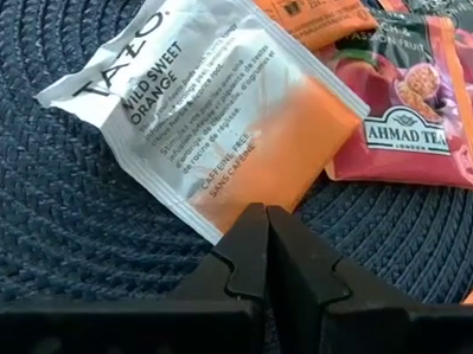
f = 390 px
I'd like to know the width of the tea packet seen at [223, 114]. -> approximately 0.072 m
